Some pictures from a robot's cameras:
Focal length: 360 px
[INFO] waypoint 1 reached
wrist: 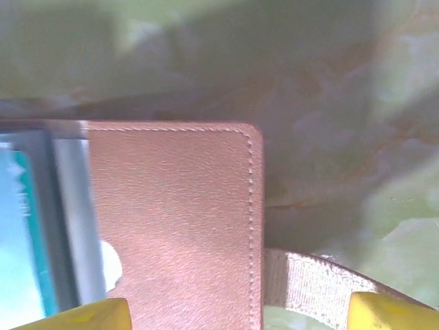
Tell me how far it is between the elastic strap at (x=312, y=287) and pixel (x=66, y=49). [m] about 0.121 m
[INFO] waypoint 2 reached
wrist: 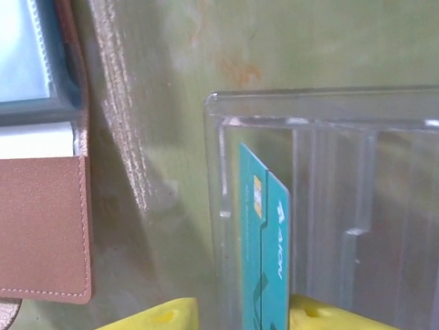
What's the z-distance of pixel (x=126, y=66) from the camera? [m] about 0.135 m
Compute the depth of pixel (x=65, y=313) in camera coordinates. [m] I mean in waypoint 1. about 0.082 m
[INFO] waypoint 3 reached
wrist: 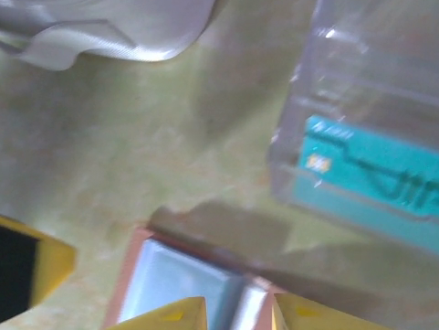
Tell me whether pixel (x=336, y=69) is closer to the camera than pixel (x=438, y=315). nope
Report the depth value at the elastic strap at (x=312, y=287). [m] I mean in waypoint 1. about 0.129 m
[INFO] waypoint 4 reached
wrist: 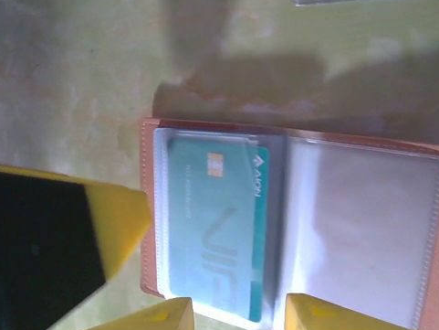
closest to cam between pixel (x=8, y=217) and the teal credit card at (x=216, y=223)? pixel (x=8, y=217)
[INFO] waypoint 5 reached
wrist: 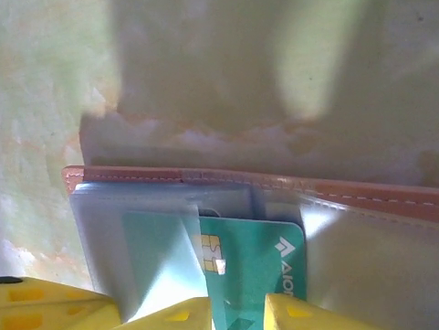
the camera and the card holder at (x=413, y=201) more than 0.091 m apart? nope
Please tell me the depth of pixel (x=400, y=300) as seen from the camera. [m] about 0.079 m
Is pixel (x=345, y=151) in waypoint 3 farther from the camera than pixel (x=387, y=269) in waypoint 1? yep
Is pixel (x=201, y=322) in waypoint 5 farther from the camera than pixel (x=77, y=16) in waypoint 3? nope
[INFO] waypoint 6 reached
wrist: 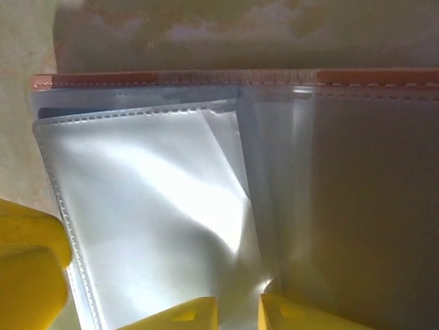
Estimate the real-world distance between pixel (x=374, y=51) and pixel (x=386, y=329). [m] about 0.058 m
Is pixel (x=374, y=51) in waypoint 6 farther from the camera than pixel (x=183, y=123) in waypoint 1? nope
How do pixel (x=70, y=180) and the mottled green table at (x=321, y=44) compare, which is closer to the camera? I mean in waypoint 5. the mottled green table at (x=321, y=44)
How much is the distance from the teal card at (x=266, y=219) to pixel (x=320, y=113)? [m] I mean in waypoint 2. about 0.051 m
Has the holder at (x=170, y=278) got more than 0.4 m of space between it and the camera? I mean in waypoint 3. nope
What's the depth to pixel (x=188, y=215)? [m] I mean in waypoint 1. about 0.121 m
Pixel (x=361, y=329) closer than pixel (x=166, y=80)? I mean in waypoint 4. yep
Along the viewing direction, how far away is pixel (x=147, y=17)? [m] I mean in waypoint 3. about 0.218 m
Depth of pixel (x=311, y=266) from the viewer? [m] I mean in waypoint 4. about 0.153 m
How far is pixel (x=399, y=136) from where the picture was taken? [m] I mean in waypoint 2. about 0.114 m
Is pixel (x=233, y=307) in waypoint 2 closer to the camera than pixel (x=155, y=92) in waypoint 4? yep
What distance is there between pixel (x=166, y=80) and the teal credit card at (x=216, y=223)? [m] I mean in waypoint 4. about 0.080 m
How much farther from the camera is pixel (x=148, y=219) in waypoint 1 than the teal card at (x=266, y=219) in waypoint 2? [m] 0.038 m
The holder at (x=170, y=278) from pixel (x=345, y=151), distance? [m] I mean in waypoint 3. about 0.129 m
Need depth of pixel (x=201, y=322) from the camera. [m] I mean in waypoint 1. about 0.130 m
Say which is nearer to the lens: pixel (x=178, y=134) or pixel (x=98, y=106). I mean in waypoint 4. pixel (x=178, y=134)
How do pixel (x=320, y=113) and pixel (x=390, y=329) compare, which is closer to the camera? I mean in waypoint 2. pixel (x=390, y=329)
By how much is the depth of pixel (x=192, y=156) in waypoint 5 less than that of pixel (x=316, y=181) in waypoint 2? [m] 0.021 m
